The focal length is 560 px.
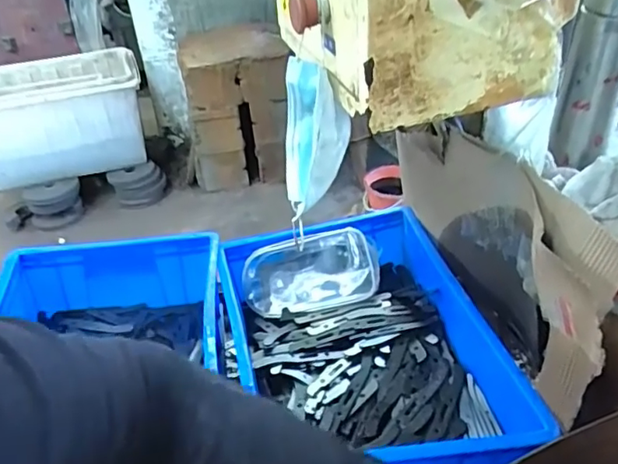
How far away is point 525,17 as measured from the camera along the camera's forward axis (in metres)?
0.478

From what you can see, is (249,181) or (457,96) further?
(249,181)

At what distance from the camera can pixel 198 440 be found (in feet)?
0.906

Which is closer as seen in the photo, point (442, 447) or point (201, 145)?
point (442, 447)

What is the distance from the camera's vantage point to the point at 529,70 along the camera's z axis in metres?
0.512

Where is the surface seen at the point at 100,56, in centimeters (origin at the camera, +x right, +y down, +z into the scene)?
(-81.9, -68.7, 218.2)

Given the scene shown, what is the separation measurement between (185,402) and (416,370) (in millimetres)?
467

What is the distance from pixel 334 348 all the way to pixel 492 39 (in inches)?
16.87

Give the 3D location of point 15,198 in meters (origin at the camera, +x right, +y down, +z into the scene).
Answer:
(-1.118, -0.129, 2.125)

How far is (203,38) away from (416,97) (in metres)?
1.773

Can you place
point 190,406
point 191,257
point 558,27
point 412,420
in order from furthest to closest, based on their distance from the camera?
point 191,257 > point 412,420 > point 558,27 > point 190,406

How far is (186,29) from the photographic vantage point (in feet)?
7.644

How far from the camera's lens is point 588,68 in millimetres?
584

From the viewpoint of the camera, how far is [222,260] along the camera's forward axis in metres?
0.831

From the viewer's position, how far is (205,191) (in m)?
2.287

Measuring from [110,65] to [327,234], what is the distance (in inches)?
66.24

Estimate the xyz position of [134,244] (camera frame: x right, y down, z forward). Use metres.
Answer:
(-0.260, 0.019, 0.830)

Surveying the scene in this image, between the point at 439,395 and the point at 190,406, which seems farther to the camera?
the point at 439,395

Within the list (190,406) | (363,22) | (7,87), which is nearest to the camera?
(190,406)

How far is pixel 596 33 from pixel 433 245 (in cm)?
34.8

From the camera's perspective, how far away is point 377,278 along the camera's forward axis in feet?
2.668

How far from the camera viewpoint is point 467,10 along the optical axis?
45.5 cm

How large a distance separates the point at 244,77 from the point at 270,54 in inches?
5.13
